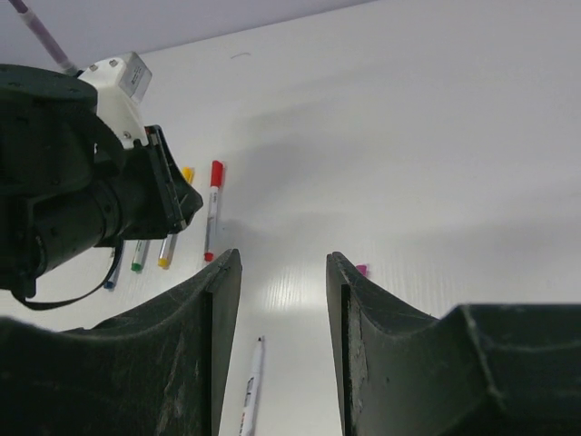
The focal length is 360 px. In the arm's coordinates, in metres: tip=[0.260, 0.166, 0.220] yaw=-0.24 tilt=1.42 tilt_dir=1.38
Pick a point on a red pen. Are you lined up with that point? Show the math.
Red pen: at (211, 214)
Where the gripper would land if lowered straight down: (364, 346)
Offset right in the picture ≈ -0.174 m
Offset up in the picture ≈ 0.164 m
Picture right, in the arm's axes = (cos(yaw), sin(yaw)) = (cos(-0.24), sin(-0.24)) = (0.971, -0.238)
Picture up, in the arm's axes = (-sin(yaw), cos(yaw)) = (0.238, 0.971)
Move = offset right × picture right + offset up × picture up = -0.174 × (0.971, -0.238) + 0.164 × (0.238, 0.971) = (-0.130, 0.201) m
Goal = tip + move = (0.260, 0.166) + (-0.130, 0.201) = (0.130, 0.367) m
Distance to move = √((-0.130)² + 0.201²) = 0.239 m
Lined up (within 0.02 m)? 0.239 ≥ 0.02, so no
